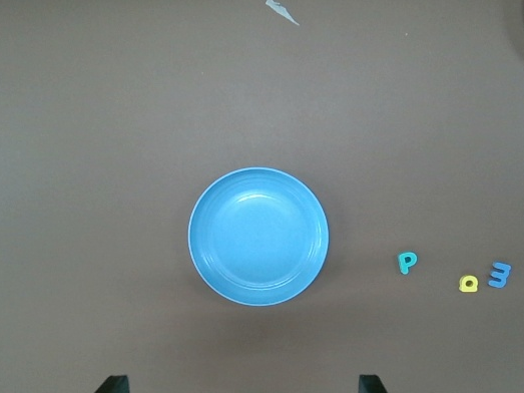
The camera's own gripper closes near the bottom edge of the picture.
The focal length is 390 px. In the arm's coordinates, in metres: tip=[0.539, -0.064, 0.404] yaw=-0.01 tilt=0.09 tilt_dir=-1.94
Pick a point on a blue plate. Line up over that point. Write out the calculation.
Blue plate: at (259, 235)
Spot straight below the gripper: (271, 231)
Error right in the picture ≈ -0.017 m
Error up in the picture ≈ -0.004 m
Picture right, in the arm's axes = (cos(yaw), sin(yaw)) = (cos(-0.01), sin(-0.01)) = (1.000, -0.010)
Picture up, in the arm's axes = (-sin(yaw), cos(yaw)) = (0.010, 1.000)
Move = error right * picture right + error up * picture up = -0.017 * (1.000, -0.010) + (-0.004) * (0.010, 1.000) = (-0.017, -0.004) m
New position = tip + move = (0.539, -0.064) + (-0.017, -0.004) = (0.522, -0.068) m
Distance to move = sqrt((-0.017)^2 + (-0.004)^2) = 0.017 m
Lined up before the move (within 0.02 m)? 0.017 < 0.02, so yes
